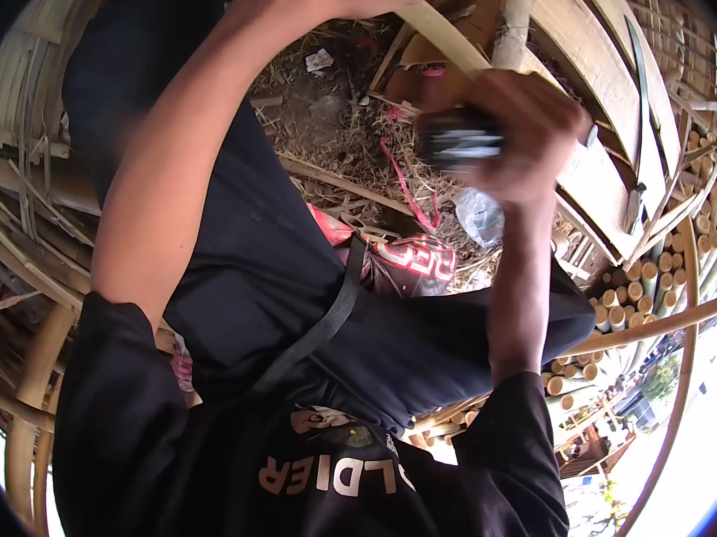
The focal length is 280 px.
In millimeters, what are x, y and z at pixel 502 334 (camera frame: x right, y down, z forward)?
(165, 76, 278)

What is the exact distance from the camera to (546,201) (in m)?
0.158

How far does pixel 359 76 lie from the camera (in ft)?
1.437

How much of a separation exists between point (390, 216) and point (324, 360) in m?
0.431

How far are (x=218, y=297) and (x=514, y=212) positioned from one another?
255 millimetres

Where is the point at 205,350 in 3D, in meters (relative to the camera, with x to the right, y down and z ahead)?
(-0.164, 0.088, 0.253)

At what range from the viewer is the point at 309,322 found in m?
0.264

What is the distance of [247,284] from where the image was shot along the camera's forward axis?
9.17 inches

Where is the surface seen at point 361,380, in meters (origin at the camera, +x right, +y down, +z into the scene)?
(0.003, 0.139, 0.322)

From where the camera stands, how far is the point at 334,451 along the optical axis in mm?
172

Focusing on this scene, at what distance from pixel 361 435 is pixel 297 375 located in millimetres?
118

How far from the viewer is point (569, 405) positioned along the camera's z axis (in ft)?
3.173

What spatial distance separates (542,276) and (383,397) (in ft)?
0.841

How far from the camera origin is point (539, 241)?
18.9 centimetres

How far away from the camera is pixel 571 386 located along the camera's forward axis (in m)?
1.171

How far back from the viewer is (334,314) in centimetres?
27.1
